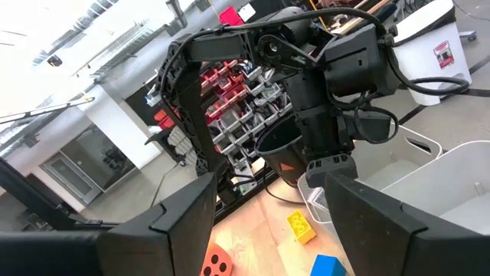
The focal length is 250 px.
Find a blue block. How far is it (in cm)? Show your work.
Pixel: (327, 265)
Opposite edges: (313, 265), (341, 265)
Span in pixels = 341 - 313 = 28 px
Real span: about 3.9 cm
Distance = focal length * real span / span in pixels = 250 * 3.9 / 28 = 34.8 cm
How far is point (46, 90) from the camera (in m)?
3.87
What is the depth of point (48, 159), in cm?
462.9
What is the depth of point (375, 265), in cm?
7.1
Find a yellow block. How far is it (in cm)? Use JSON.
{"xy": [305, 234], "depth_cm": 42.8}
